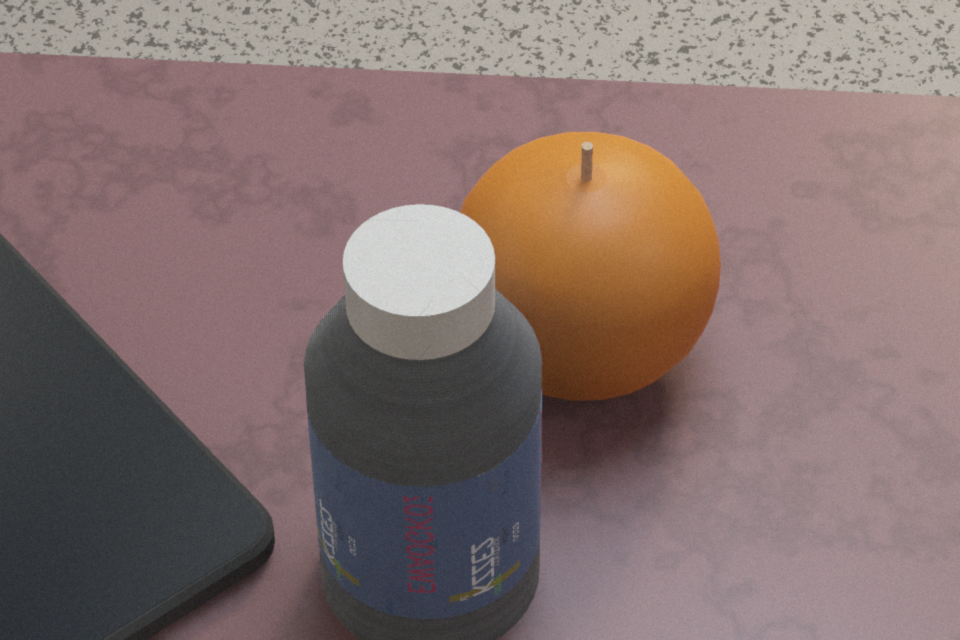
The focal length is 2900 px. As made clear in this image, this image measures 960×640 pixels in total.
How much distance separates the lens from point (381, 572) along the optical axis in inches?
24.08

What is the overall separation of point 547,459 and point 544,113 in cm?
11.4

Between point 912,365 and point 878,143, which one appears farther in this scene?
point 878,143

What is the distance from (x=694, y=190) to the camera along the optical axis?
2.171 feet

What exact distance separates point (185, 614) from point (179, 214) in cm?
12.4

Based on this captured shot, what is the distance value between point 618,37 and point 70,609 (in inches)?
43.12

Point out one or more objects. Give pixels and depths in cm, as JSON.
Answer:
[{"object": "bottle", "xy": [425, 435], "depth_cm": 57.8}]

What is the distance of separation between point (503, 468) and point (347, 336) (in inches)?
1.70

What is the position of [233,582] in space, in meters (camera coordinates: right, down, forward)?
(-0.055, 0.058, 0.644)

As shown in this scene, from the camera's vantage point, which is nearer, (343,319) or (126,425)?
(343,319)

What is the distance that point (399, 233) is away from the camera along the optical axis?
577 mm

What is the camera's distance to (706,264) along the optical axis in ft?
2.144

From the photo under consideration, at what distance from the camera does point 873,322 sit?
0.696 meters

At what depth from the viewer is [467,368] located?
576 millimetres

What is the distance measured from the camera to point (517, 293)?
2.112 ft

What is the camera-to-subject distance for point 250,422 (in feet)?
2.222

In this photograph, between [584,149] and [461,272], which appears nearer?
[461,272]

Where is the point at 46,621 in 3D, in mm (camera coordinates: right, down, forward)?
(-94, 66, 630)
